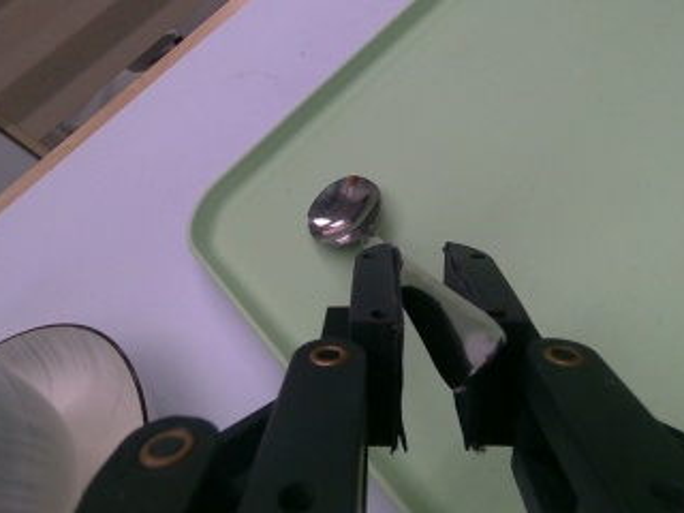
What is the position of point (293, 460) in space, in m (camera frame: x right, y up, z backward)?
(-0.005, -0.023, -0.053)

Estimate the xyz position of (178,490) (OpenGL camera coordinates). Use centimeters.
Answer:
(-1.8, -2.5, -5.1)

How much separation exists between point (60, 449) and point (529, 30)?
0.875ft

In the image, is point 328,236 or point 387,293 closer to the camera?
point 387,293

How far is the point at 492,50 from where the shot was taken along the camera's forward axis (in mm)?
233

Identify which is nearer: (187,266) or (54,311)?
(187,266)

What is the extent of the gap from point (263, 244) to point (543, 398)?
17.8 cm

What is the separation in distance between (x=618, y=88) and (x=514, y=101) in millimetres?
43

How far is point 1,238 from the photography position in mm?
357

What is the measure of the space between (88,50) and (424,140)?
4.375 ft

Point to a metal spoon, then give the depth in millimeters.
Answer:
(347,210), 200 millimeters

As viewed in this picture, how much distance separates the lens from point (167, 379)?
0.689 feet

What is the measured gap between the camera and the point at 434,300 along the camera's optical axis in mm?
88

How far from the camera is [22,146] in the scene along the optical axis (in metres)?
1.24

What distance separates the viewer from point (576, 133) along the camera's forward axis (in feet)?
0.60

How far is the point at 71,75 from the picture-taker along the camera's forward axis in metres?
1.25

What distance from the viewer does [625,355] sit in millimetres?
133

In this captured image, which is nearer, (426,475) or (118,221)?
(426,475)
